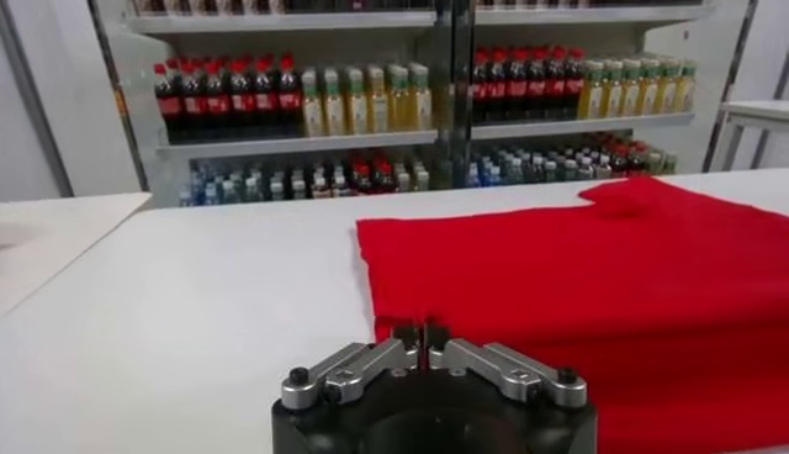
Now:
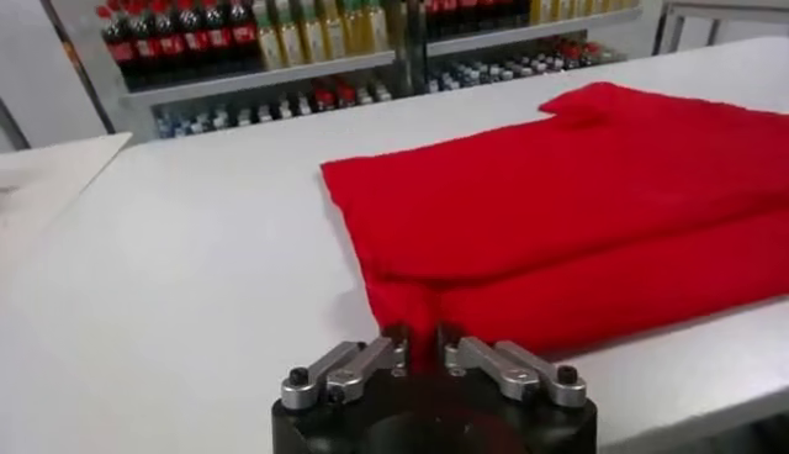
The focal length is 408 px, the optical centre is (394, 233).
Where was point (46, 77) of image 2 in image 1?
[98, 121]
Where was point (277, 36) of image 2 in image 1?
[322, 106]
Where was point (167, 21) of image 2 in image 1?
[217, 82]
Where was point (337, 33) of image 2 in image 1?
[381, 109]
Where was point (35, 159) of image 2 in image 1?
[42, 213]
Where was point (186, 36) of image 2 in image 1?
[233, 97]
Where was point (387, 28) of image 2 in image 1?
[432, 109]
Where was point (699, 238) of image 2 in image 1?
out of view
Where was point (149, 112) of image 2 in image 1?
[185, 165]
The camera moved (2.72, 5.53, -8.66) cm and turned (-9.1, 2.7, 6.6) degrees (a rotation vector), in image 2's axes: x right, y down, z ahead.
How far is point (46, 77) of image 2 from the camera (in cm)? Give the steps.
Same point in image 1: (98, 121)
Lens distortion: small
With the camera's turn undone = (98, 121) rotated by (9.1, -2.7, -6.6) degrees = (34, 82)
Disparity in x = 34 - 46 = -12 px
Pixels from centre = 34 - 394 = -360 px
Depth = (focal length * move right - pixels from centre * move ahead) / disparity = (408 * 2.72 - (-360) * (-8.66)) / (-12) = (1109.76 - 3117.6) / (-12) = -2007.84 / (-12) = 167.3 cm
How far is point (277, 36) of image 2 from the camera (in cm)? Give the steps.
Same point in image 1: (322, 106)
Lens distortion: small
With the camera's turn undone = (322, 106) rotated by (9.1, -2.7, -6.6) degrees = (277, 40)
Disparity in y = 40 - 36 = 4 px, too small to triangulate
Estimated depth ≈ 129.5 cm
